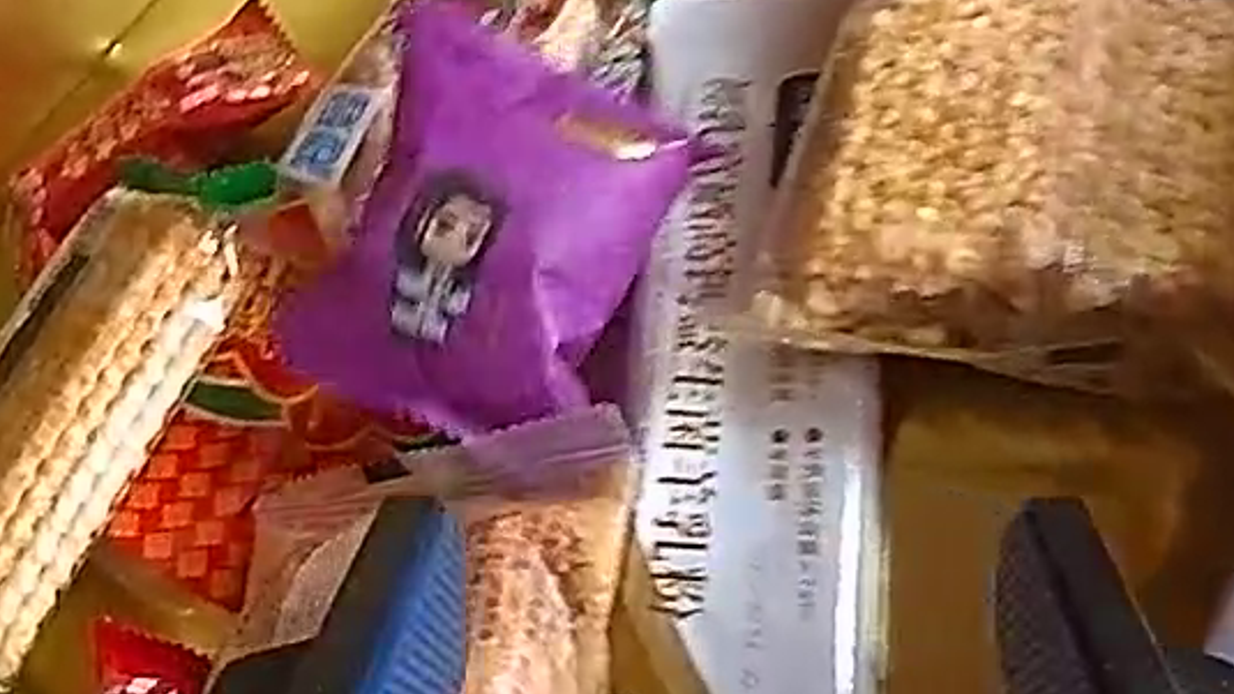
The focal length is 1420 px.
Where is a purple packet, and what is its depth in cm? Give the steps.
Position in the image: (487, 250)
Edge pixels: (397, 426), (554, 67)
Apparent size = √((554 − 397)² + (426 − 67)²) = 392 px
Real size ≈ 5.9 cm
Depth = focal length × real size ÷ apparent size = 1420 × 5.9 ÷ 392 = 21.4 cm
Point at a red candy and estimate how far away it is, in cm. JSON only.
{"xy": [164, 111], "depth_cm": 27.2}
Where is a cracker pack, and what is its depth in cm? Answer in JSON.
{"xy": [72, 411], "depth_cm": 21.0}
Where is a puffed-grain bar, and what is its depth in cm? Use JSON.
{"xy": [1064, 111], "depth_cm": 19.9}
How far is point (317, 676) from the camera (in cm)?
8.8
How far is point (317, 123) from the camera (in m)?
0.256
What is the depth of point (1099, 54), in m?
0.205
